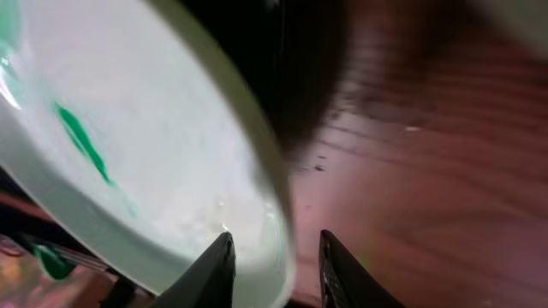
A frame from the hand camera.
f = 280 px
Query: Tell me the distance between the spot at pixel [312, 46] and the spot at pixel [516, 46]. Measure in inches.
Result: 2.3
Query: How far is the spot at pixel [195, 281] from me, looking through this camera? Measure in inches.
Result: 2.5
Query: How much distance separates the camera from the spot at pixel [409, 90]? Measure in inches.
Result: 3.8
Query: Which is at less depth: the spot at pixel [345, 160] or the spot at pixel [369, 74]?
Result: spot at pixel [369, 74]
Query: Let me know the depth of the spot at pixel [312, 46]. Measure in inches.
Result: 3.8
Query: Which is nearer to the camera, would you say: the spot at pixel [516, 46] or the spot at pixel [69, 79]?
Result: spot at pixel [516, 46]
Query: How far is the spot at pixel [345, 160] to the spot at pixel [69, 79]? Measure in inches.
Result: 5.5
